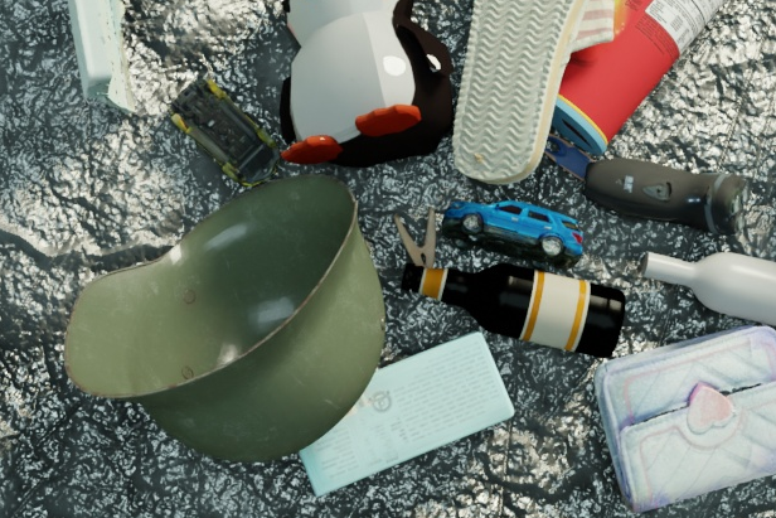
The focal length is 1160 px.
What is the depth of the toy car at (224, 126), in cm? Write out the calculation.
Edge pixels: (182, 90), (271, 177)
Physical size ≈ 10.3 cm
Size in pixels = √((271 - 182)² + (177 - 90)²) = 124 px
Depth = focal length × physical size / size in pixels = 1160 × 10.3 / 124 = 96.4 cm
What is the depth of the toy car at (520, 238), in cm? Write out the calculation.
Edge pixels: (443, 211), (584, 247)
Physical size ≈ 12.1 cm
Size in pixels = √((584 - 443)² + (247 - 211)²) = 146 px
Depth = focal length × physical size / size in pixels = 1160 × 12.1 / 146 = 96.1 cm
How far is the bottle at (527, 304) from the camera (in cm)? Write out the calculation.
Edge pixels: (401, 275), (623, 324)
Physical size ≈ 18.7 cm
Size in pixels = √((623 - 401)² + (324 - 275)²) = 227 px
Depth = focal length × physical size / size in pixels = 1160 × 18.7 / 227 = 95.6 cm
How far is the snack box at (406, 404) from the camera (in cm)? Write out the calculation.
Edge pixels: (299, 456), (500, 373)
Physical size ≈ 17.7 cm
Size in pixels = √((500 - 299)² + (456 - 373)²) = 217 px
Depth = focal length × physical size / size in pixels = 1160 × 17.7 / 217 = 94.6 cm
